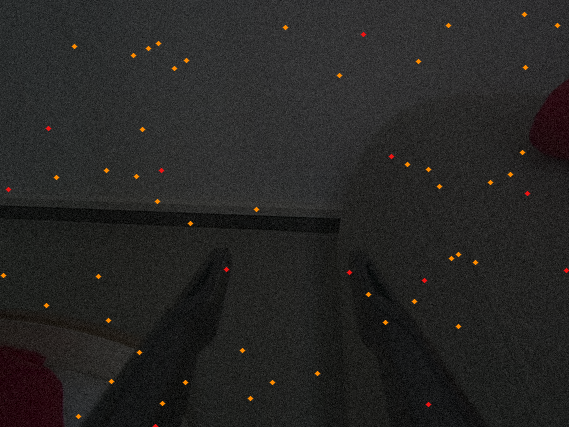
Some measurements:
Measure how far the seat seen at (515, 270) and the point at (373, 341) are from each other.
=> 11.9 centimeters.
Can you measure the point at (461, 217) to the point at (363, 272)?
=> 13.5 centimeters.
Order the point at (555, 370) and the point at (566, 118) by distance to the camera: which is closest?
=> The point at (555, 370).
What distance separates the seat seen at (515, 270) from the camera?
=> 14.8 centimeters.
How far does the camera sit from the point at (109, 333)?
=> 31.9 centimeters.
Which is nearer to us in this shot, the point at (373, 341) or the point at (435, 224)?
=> The point at (373, 341).
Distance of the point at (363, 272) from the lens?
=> 9.1 centimeters.
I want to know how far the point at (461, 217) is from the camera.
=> 18.9 centimeters.
